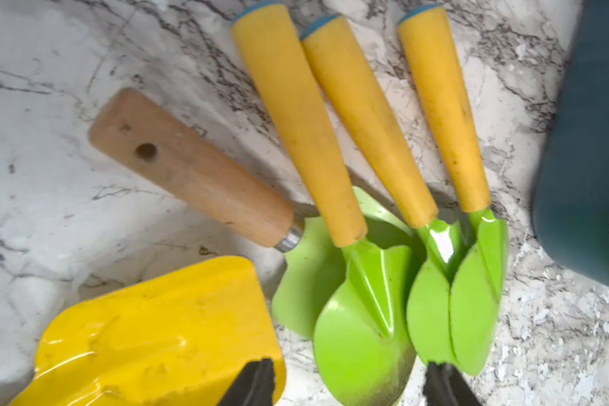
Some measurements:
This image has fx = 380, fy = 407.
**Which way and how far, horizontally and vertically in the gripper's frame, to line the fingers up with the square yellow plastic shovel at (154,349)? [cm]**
Left 7.8 centimeters, down 4.3 centimeters.

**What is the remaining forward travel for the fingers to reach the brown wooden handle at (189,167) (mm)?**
About 59 millimeters.

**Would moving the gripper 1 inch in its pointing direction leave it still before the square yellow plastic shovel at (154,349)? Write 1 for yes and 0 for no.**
1

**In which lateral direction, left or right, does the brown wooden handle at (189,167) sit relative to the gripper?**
Left.

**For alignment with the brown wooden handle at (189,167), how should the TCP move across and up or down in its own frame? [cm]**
Left 5.7 centimeters, up 2.7 centimeters.

